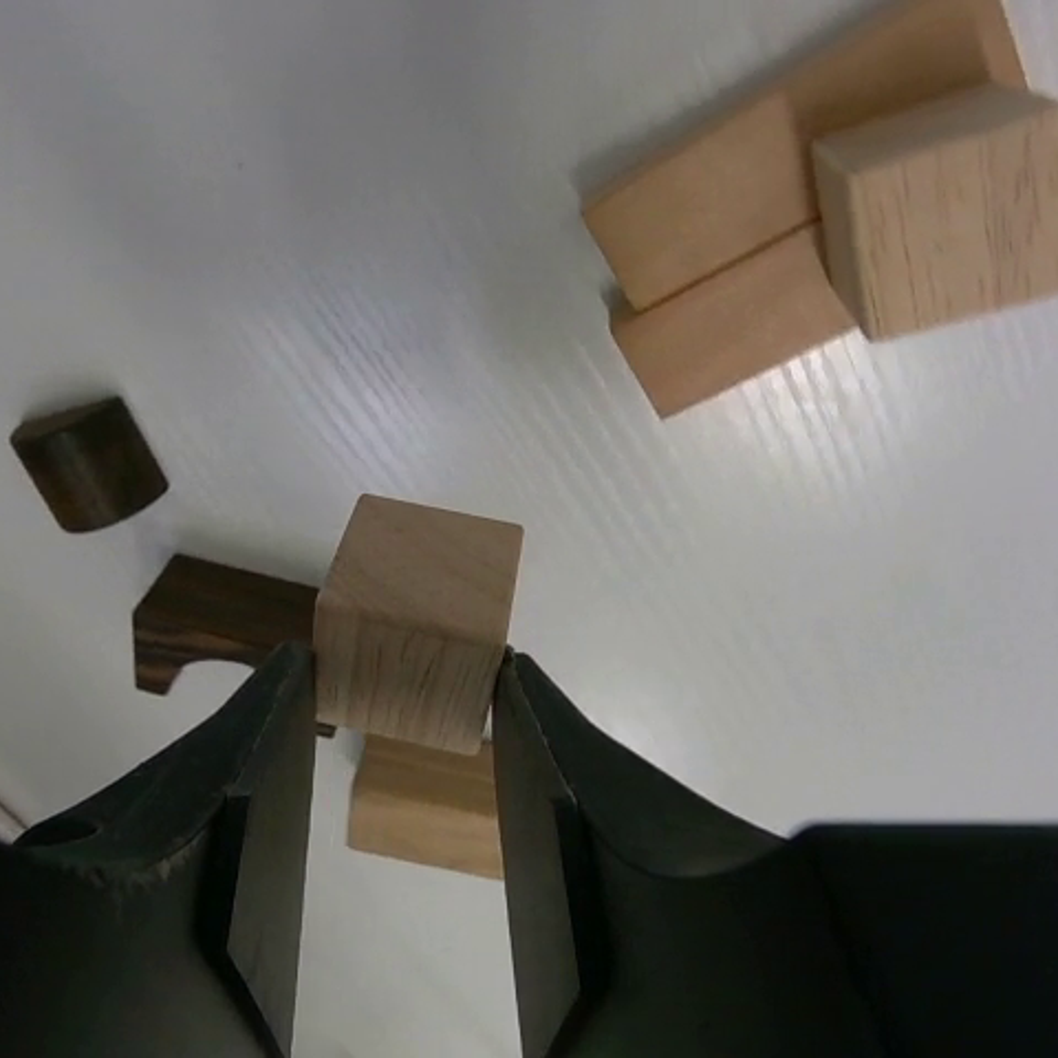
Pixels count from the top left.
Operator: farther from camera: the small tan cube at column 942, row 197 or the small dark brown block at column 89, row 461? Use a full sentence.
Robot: Of the small tan cube at column 942, row 197 and the small dark brown block at column 89, row 461, the more distant from the viewpoint is the small dark brown block.
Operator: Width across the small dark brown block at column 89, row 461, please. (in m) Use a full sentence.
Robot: Side to side, the width of the small dark brown block at column 89, row 461 is about 0.031 m.
